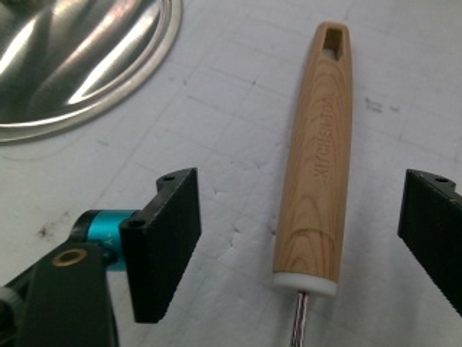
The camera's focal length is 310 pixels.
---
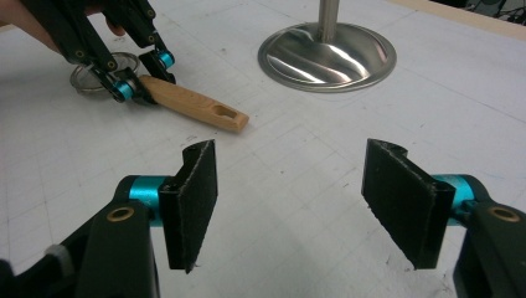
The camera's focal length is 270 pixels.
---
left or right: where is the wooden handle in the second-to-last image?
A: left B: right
B
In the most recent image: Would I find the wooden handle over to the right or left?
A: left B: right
A
